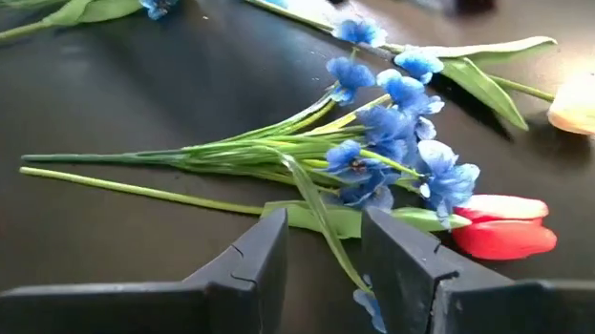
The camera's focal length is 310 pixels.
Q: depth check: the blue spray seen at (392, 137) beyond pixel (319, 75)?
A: nope
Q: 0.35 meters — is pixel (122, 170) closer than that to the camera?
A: yep
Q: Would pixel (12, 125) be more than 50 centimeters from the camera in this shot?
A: nope
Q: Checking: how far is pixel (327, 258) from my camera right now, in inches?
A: 7.1 inches
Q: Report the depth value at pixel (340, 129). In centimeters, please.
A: 19.5 centimeters
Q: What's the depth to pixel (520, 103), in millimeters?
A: 216 millimeters
